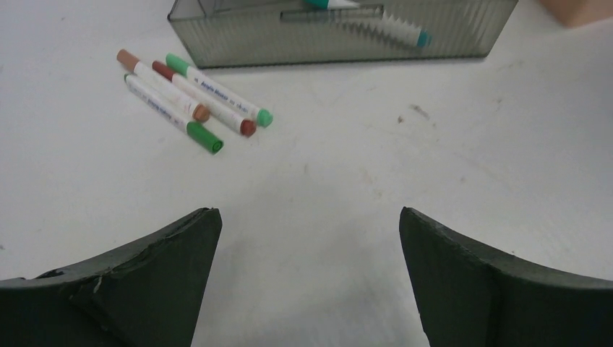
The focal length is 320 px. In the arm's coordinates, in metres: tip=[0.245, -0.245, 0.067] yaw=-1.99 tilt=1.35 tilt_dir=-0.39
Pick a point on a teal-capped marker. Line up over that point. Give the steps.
Teal-capped marker: pixel (258, 113)
Spot straight below the gripper: (318, 245)
Gap right in the picture ≈ -0.044 m
Gap up in the picture ≈ 0.097 m
Picture right, in the arm's axes = (cos(yaw), sin(yaw)) = (cos(-1.99), sin(-1.99)) = (-0.407, -0.913)
Picture up, in the arm's axes = (-sin(yaw), cos(yaw)) = (0.913, -0.407)
Move = gap right · picture right + gap up · picture up = -0.044 · (-0.407, -0.913) + 0.097 · (0.913, -0.407) = (0.106, 0.001) m
Goal = tip + move = (0.245, -0.245) + (0.106, 0.001) = (0.351, -0.244) m
Distance to move = √(0.106² + 0.001²) = 0.106 m
Lined up to begin with (within 0.02 m)? 0.106 ≥ 0.02, so no
